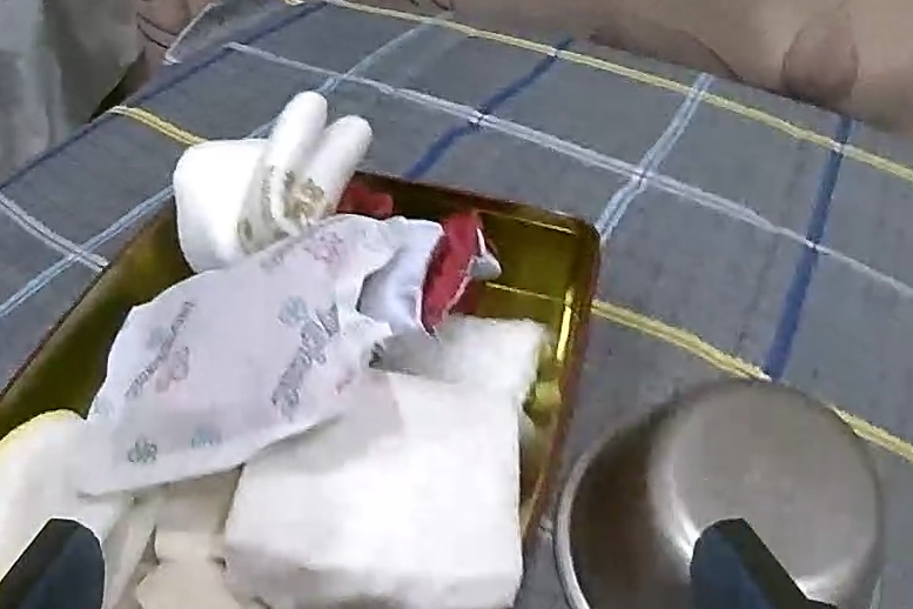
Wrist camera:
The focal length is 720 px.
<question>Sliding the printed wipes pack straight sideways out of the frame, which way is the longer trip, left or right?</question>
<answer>right</answer>
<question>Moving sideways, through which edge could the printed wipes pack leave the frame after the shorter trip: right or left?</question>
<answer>left</answer>
